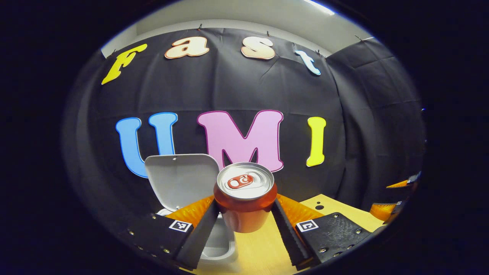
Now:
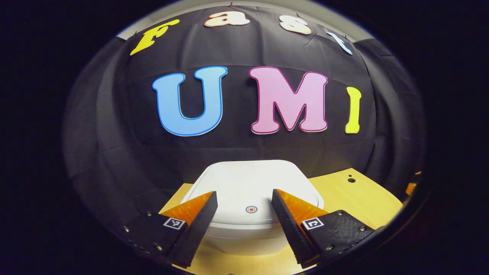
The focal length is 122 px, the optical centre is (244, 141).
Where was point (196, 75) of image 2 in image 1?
[150, 121]
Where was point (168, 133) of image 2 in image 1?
[132, 173]
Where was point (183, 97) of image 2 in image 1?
[141, 143]
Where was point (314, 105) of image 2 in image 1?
[266, 148]
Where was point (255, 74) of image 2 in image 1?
[202, 121]
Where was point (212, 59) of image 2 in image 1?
[164, 103]
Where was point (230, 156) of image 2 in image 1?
hidden
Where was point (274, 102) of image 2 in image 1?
[223, 150]
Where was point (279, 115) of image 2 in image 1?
[228, 161]
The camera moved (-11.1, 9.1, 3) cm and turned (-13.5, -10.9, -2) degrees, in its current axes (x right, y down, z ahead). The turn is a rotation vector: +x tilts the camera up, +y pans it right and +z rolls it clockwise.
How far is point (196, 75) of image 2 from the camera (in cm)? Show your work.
Match in image 1: (150, 121)
Lens distortion: too large to triangulate
Depth ≈ 37.4 cm
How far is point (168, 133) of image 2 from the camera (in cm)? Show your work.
Match in image 1: (132, 173)
Lens distortion: too large to triangulate
Depth ≈ 45.5 cm
